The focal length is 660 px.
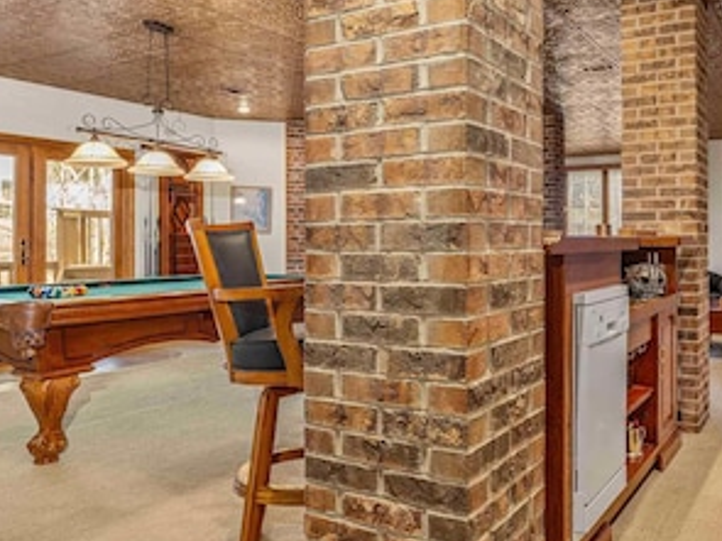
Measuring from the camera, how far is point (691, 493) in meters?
2.85

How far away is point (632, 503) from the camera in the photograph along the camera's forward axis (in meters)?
2.80

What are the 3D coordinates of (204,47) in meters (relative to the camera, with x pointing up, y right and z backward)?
(1.78, -1.20, -5.41)

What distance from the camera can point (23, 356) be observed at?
351 centimetres

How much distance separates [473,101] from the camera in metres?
1.36

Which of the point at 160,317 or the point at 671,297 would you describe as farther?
the point at 160,317

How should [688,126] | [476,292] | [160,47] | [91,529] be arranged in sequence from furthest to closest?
[160,47] > [688,126] > [91,529] > [476,292]

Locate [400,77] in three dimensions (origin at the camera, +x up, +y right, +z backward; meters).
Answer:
(0.43, 0.09, -1.43)

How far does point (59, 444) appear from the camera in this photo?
3756 mm

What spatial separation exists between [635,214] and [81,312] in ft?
9.95

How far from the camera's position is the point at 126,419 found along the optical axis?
14.9 feet

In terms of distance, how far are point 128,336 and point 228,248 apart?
143cm

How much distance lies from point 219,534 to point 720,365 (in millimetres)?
4709

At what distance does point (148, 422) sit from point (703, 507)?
10.7ft

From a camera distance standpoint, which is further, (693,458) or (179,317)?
(179,317)

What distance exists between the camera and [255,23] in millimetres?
4713

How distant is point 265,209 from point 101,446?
5160 millimetres

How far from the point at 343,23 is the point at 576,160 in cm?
985

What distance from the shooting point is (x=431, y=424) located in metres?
1.43

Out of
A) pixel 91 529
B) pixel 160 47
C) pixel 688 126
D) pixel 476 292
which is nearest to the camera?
pixel 476 292

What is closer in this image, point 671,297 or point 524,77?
point 524,77

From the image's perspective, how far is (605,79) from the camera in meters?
5.86

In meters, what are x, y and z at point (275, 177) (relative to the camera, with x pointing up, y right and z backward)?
(1.23, -1.04, -8.81)
